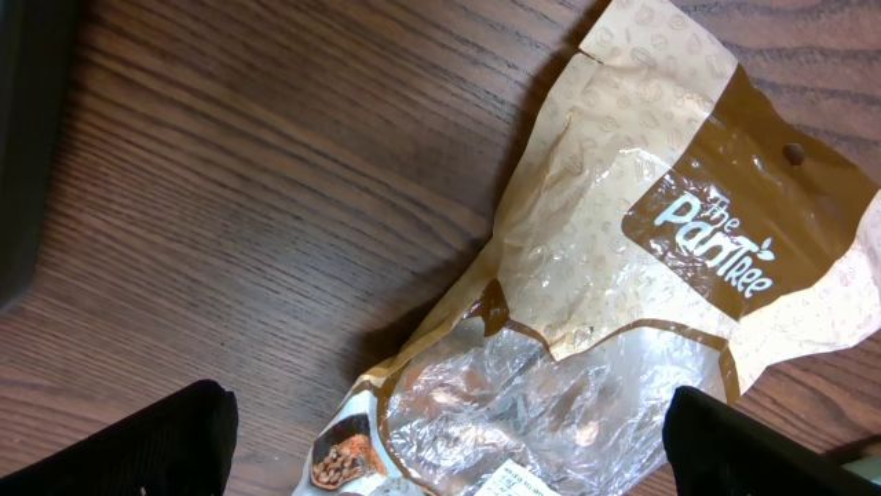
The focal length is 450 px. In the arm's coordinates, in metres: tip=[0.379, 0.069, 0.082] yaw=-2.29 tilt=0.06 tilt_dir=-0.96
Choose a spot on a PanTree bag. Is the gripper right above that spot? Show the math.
PanTree bag: at (675, 269)
Spot straight below the gripper: (436, 247)
Error right in the picture ≈ 0.078 m
Error up in the picture ≈ 0.006 m (measured in the arm's xy plane; from this camera angle, the point appears below the landing spot)
Picture right, in the arm's axes = (cos(yaw), sin(yaw)) = (cos(-2.29), sin(-2.29)) = (-0.659, -0.752)
Picture up, in the arm's axes = (-sin(yaw), cos(yaw)) = (0.752, -0.659)
Move = error right · picture right + error up · picture up = 0.078 · (-0.659, -0.752) + 0.006 · (0.752, -0.659) = (-0.047, -0.063) m
Goal = tip + move = (0.379, 0.069) + (-0.047, -0.063) = (0.332, 0.006) m
Distance to move = √((-0.047)² + (-0.063)²) = 0.079 m
Lined up (within 0.02 m)? 0.079 ≥ 0.02, so no
